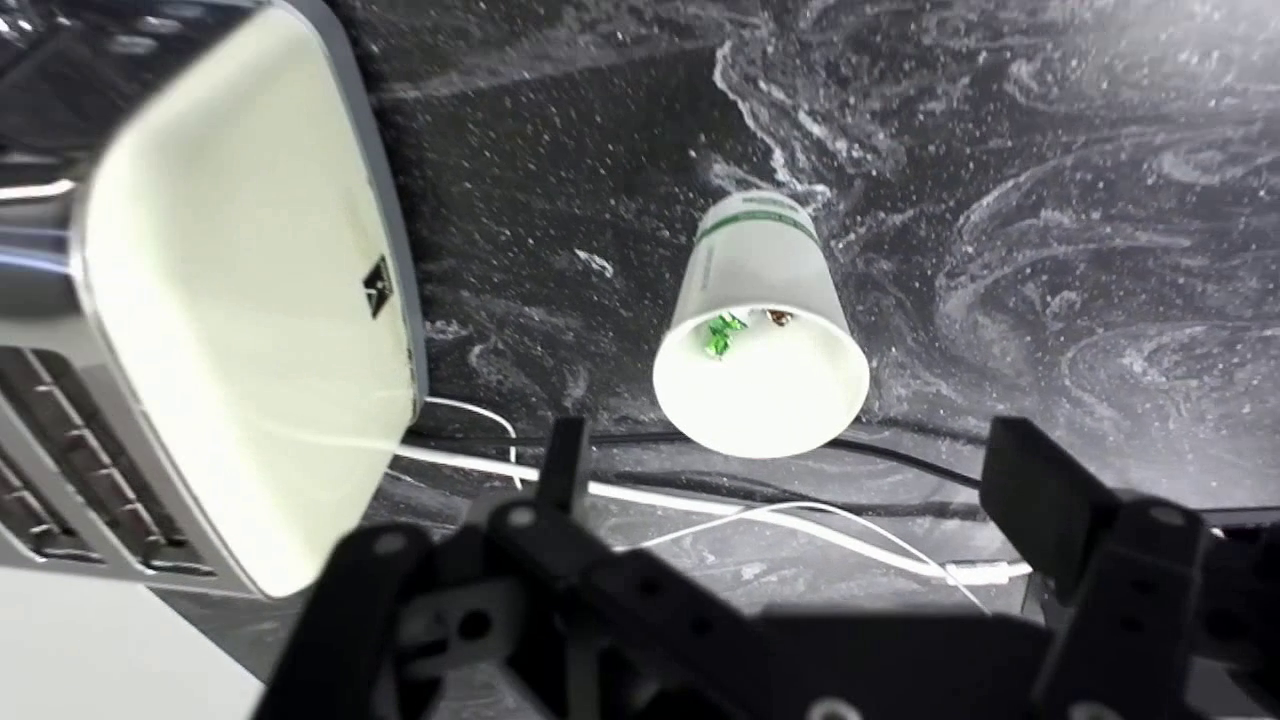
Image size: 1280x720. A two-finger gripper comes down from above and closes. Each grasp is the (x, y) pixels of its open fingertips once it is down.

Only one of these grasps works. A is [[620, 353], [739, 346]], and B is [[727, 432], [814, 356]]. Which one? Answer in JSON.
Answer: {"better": "A", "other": "finger_hits_object"}

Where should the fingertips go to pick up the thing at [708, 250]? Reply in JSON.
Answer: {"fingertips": [[608, 343], [738, 325]]}

